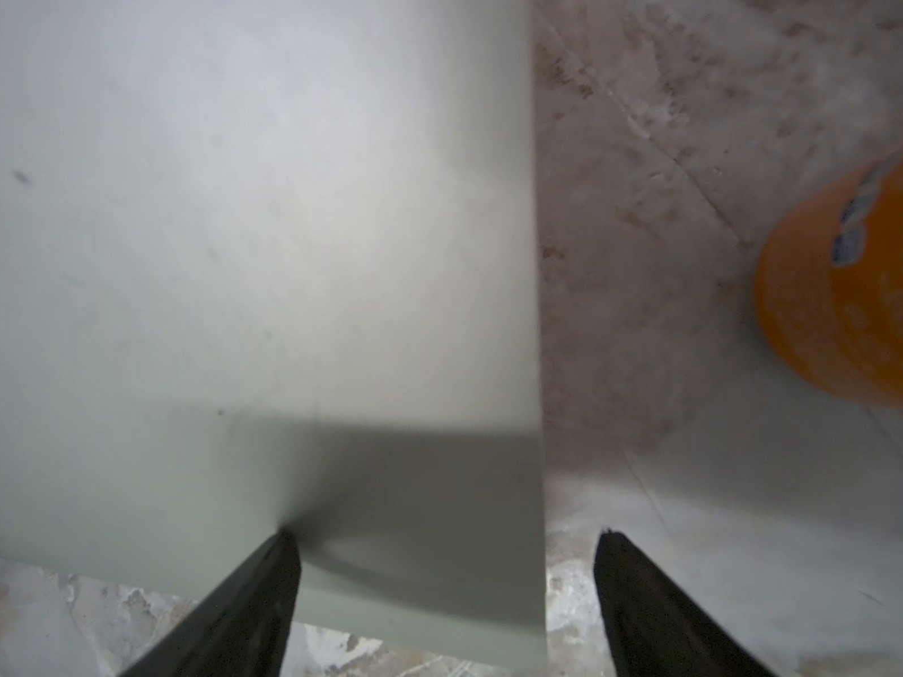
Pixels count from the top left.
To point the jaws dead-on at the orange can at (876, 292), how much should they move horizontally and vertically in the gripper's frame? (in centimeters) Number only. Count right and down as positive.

(8.7, -6.0)

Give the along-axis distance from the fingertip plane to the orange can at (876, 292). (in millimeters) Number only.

12

